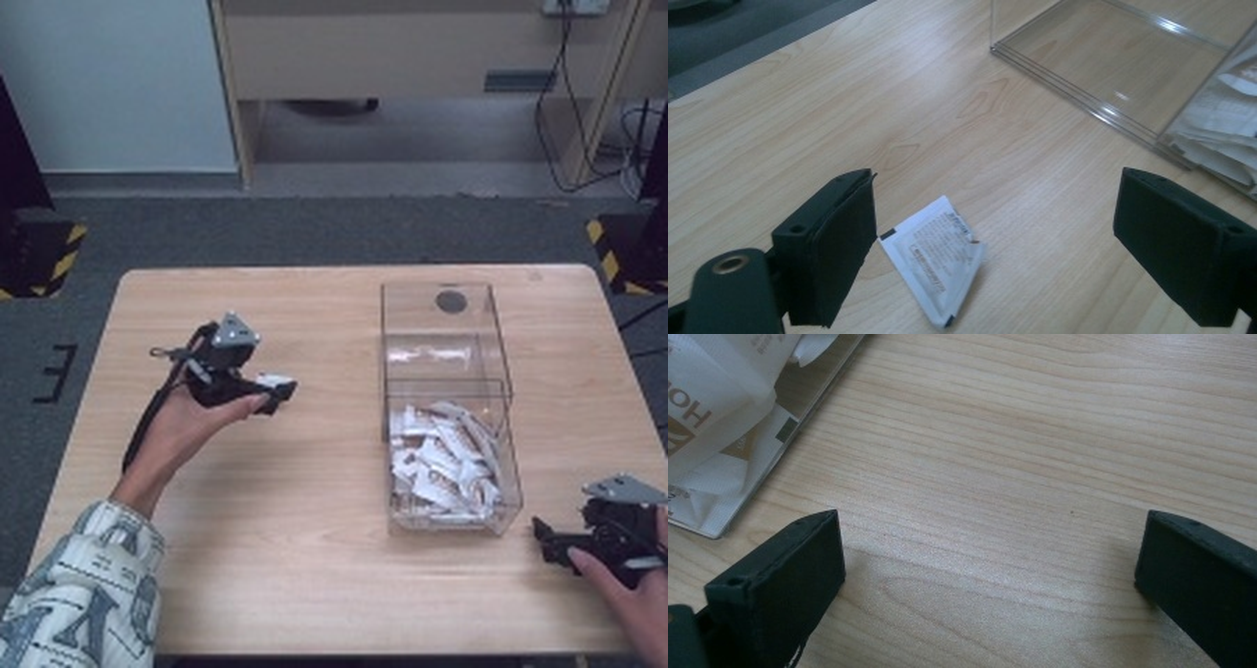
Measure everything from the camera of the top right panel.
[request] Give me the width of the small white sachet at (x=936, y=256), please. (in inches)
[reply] 1.7
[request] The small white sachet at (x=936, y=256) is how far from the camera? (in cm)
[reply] 17.3
